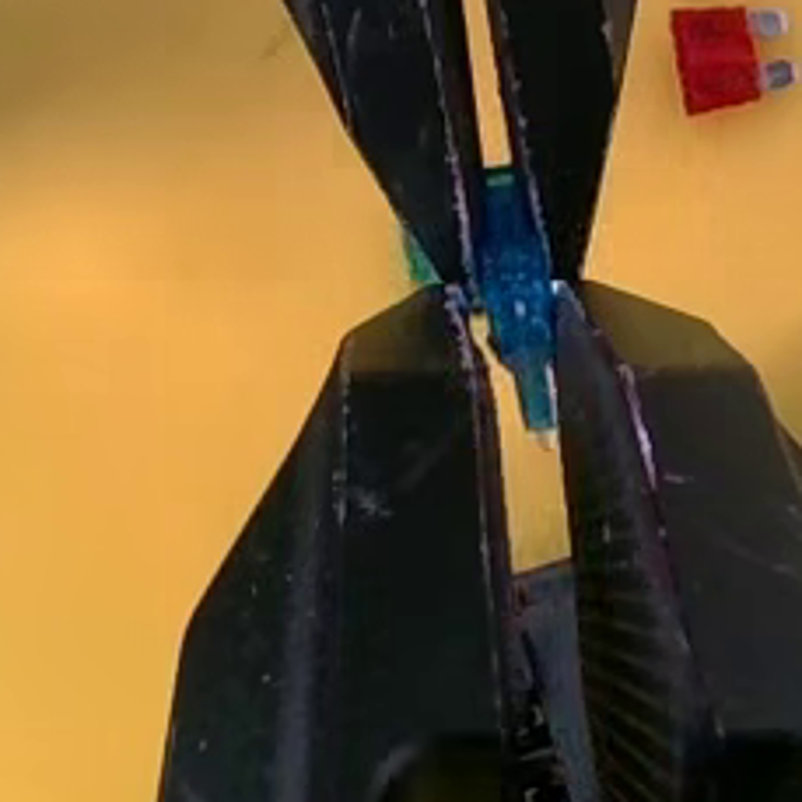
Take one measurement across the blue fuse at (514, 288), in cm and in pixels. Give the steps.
True size ~ 1.5 cm
Opposite edges: (514, 169), (514, 376)
Size in the image = 376 - 169 = 207 px
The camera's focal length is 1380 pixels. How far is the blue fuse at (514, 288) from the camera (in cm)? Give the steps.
Distance from the camera = focal length * true size / size in the image = 1380 * 1.5 / 207 = 10.0 cm
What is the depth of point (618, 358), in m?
0.082
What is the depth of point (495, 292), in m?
0.099
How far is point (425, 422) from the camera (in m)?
0.076
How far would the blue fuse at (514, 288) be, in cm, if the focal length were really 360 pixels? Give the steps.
Distance from the camera = focal length * true size / size in the image = 360 * 1.5 / 207 = 2.6 cm
